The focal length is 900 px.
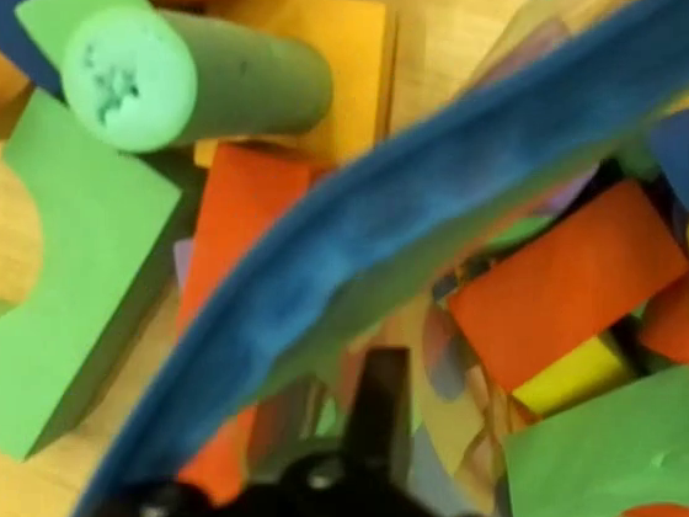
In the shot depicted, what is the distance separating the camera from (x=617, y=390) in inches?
11.72

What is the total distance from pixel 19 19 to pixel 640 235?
8.52 inches

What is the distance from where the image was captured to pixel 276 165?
0.332m

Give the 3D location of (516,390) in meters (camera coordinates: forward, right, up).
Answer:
(0.303, 0.059, -0.045)

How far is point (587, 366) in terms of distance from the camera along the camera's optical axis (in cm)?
29.7

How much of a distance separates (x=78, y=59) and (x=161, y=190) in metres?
0.133

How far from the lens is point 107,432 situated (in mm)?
462

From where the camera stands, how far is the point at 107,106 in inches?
10.15

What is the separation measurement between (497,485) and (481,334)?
54 millimetres

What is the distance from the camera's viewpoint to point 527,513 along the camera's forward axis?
29.0 cm

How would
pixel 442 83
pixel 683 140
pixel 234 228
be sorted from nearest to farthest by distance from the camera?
1. pixel 683 140
2. pixel 234 228
3. pixel 442 83

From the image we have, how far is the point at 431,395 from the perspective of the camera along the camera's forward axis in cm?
29.6

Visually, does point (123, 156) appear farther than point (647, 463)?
Yes

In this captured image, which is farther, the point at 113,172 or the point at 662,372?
the point at 113,172

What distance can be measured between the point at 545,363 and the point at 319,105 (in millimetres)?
140

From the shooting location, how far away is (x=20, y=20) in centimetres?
32.3

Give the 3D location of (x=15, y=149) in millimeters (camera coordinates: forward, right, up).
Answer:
(404, -133, 45)

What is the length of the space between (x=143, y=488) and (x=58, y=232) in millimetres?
311

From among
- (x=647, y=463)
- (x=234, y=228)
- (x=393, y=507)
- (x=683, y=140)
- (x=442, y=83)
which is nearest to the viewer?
(x=393, y=507)

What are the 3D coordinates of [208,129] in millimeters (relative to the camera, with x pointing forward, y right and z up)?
(275, -38, 37)

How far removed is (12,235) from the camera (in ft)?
1.512

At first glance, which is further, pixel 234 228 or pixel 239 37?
pixel 234 228

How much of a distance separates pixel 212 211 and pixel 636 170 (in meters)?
0.152
